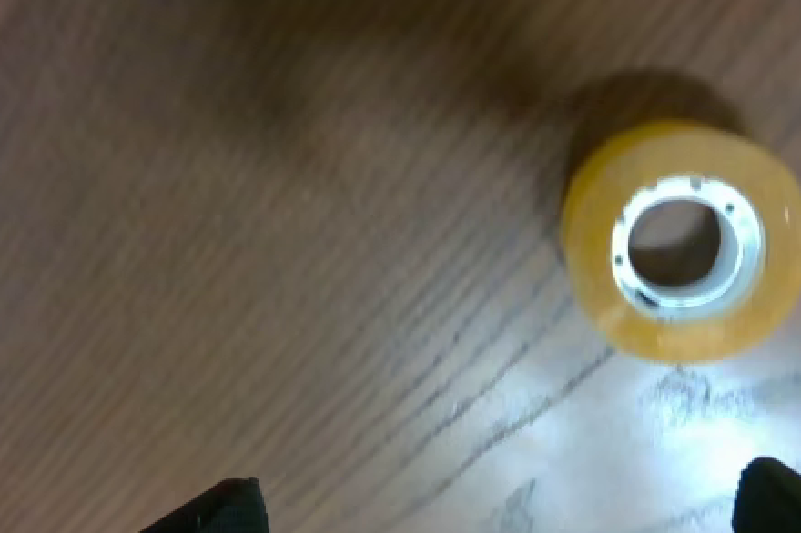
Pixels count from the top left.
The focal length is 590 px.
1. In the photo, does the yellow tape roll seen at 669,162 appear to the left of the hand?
no
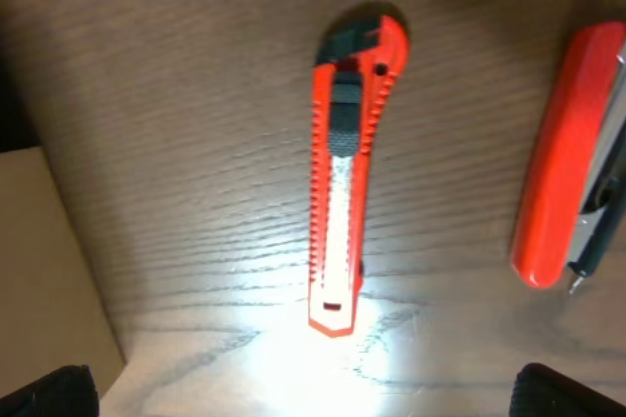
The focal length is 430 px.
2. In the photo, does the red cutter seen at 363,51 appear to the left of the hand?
no
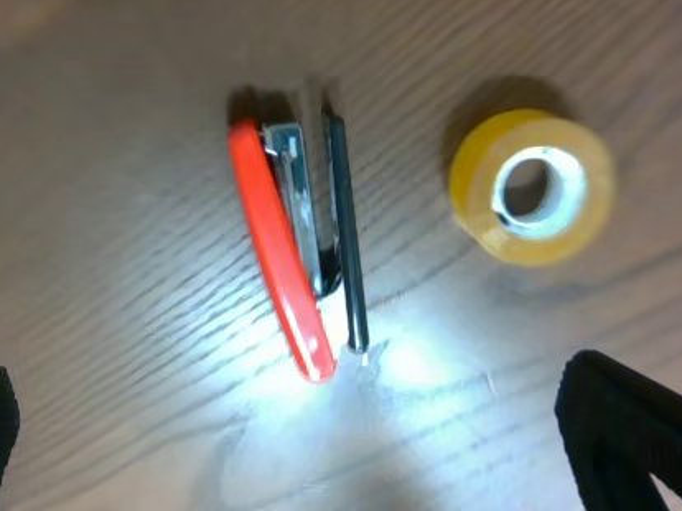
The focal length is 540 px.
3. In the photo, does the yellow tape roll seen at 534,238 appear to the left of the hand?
no
